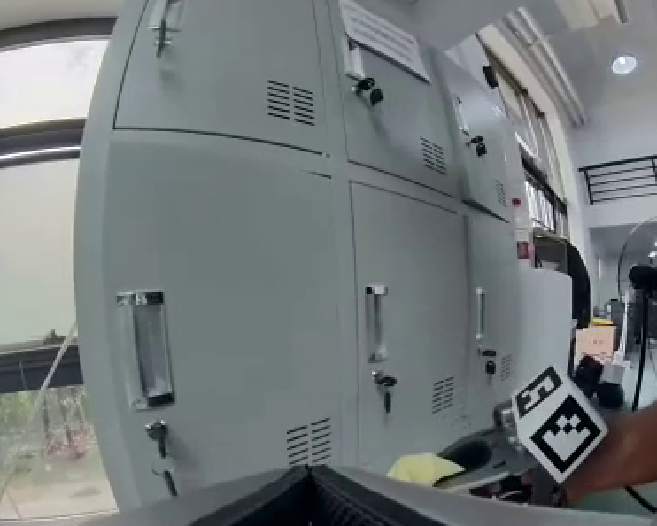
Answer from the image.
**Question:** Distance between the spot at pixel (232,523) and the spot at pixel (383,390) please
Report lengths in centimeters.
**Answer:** about 35.1 cm

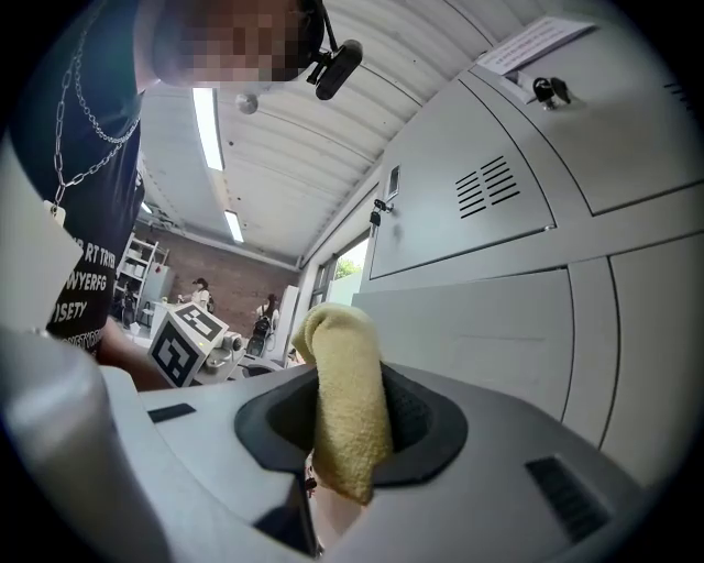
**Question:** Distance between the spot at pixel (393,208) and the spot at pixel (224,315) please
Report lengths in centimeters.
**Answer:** about 524.1 cm

